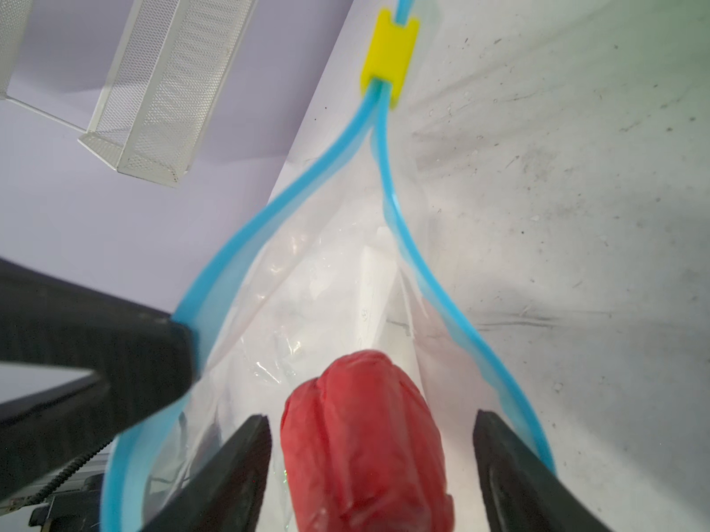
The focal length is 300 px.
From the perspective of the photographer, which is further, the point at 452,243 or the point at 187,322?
the point at 452,243

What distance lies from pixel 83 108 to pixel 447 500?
544 millimetres

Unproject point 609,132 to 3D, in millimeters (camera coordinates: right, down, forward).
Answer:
(132, -65, 147)

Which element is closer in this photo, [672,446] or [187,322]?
[187,322]

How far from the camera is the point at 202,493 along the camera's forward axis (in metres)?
0.066

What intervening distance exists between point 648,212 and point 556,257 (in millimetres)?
40

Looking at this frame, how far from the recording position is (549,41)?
0.185 m

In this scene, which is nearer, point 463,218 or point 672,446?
point 672,446

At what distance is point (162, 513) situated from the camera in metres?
0.063

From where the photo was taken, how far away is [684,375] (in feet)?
0.358

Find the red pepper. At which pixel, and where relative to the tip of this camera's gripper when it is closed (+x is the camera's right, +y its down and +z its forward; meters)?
(363, 441), offset (-0.001, -0.004, -0.014)

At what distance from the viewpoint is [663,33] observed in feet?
0.456

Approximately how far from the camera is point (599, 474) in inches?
4.76

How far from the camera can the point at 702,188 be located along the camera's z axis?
11.6cm

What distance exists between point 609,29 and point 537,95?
43 mm

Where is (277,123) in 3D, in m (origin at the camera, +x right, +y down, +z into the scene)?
(-0.131, -0.227, 0.509)

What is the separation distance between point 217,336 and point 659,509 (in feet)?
0.536

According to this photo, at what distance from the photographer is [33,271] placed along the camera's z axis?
0.063 metres
